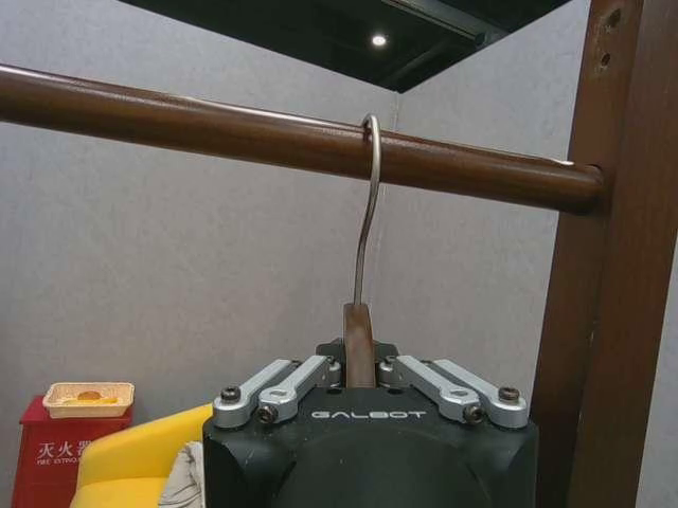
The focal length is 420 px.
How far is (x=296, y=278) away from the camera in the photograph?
1.407m

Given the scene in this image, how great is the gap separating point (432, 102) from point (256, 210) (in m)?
0.680

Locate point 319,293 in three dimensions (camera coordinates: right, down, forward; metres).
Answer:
(-0.051, 0.128, 1.422)

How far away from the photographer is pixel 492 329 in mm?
1069

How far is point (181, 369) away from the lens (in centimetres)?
130.0

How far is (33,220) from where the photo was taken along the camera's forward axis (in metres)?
1.150

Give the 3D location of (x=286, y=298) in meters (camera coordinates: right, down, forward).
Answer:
(-0.159, 0.143, 1.387)

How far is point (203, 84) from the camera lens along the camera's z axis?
1233mm

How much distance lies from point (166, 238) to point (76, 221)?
24.8 cm

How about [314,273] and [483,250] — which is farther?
[314,273]

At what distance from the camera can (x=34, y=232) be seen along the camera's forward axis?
1.155 metres

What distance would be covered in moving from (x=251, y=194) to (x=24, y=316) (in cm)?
73.2

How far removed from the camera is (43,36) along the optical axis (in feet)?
3.639

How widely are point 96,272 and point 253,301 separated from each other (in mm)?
470

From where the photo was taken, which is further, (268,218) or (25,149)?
(268,218)

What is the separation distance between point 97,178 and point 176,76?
0.373m

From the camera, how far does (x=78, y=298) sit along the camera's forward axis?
1.209 metres

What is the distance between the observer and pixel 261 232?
137.1cm

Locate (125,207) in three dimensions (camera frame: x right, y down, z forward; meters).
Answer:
(-0.626, -0.145, 1.238)

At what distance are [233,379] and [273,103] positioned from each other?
2.919 ft
